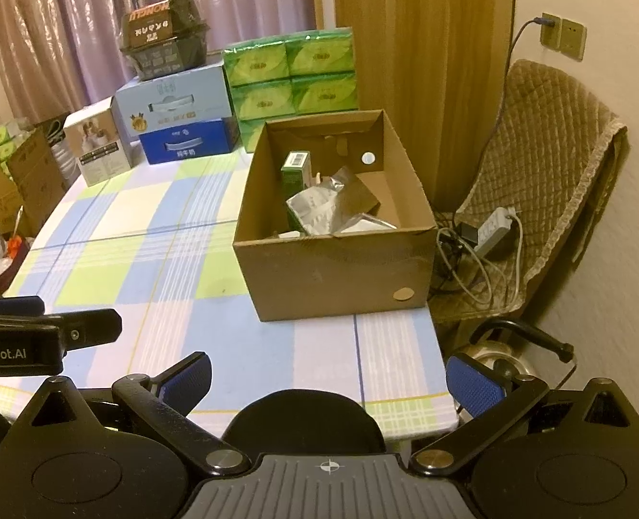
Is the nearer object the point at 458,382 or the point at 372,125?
the point at 458,382

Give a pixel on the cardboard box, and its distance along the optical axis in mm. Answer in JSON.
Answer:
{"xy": [337, 274], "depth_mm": 385}

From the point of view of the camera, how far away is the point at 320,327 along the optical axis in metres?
0.430

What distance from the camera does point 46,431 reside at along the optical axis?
52 millimetres

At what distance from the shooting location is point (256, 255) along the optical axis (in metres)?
0.365

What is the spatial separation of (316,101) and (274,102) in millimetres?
87

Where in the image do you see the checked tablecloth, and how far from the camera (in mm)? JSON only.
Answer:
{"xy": [138, 250], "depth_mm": 583}

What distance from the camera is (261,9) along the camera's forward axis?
1.321m

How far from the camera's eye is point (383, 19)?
2.450 ft

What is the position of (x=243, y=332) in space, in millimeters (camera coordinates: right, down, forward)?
(-94, 90, 437)

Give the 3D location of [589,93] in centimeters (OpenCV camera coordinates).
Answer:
(52.6, -33.2, 50.5)

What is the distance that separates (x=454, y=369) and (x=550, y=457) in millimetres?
68

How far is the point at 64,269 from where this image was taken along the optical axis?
570 mm

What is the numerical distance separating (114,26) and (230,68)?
1207mm

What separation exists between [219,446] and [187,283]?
1.589ft

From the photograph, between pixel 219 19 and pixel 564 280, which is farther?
pixel 219 19

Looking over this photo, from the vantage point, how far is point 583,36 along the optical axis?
0.495 meters

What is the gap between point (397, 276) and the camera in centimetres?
39.1

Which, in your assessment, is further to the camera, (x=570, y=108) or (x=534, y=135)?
(x=534, y=135)
